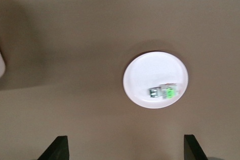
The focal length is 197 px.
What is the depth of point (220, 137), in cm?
68.0
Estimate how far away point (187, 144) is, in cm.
14.1
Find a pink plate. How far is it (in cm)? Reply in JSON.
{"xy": [148, 71], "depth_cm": 56.3}
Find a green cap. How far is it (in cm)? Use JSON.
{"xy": [163, 92], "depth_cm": 56.8}
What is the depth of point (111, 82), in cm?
58.2
